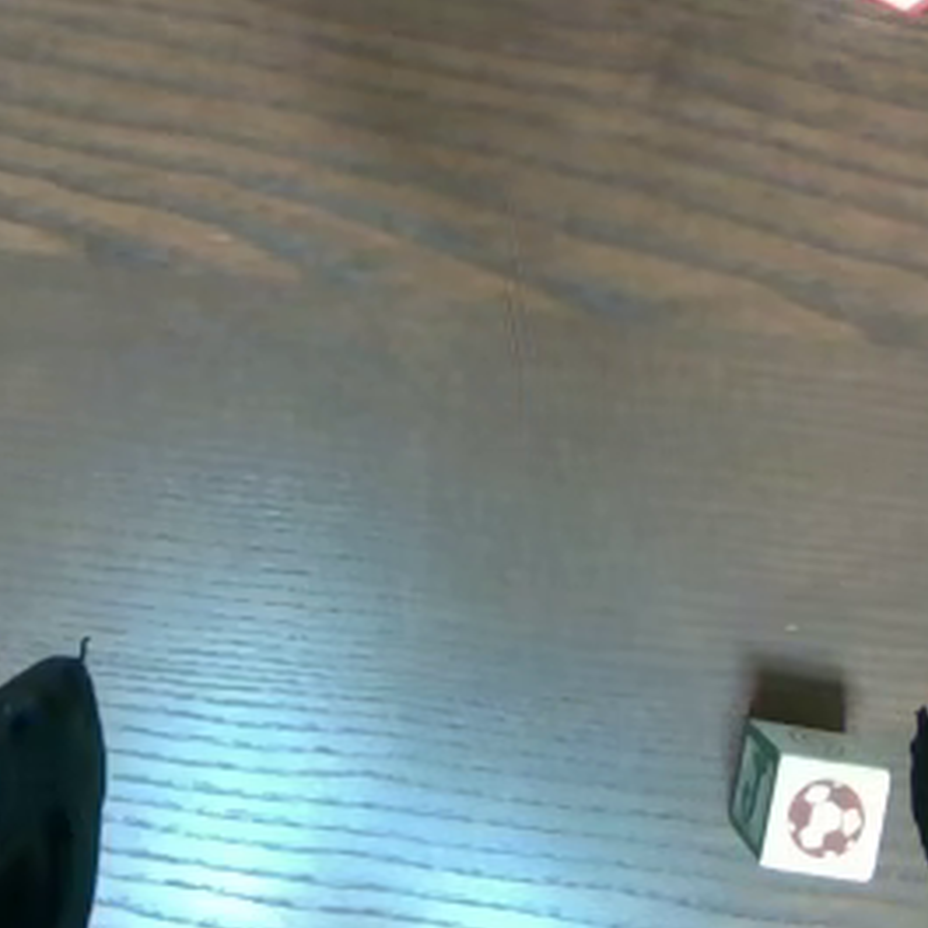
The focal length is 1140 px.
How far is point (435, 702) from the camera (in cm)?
31.1
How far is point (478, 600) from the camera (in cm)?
31.3
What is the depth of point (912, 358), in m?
0.330
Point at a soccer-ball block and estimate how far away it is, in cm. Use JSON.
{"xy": [810, 775], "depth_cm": 28.9}
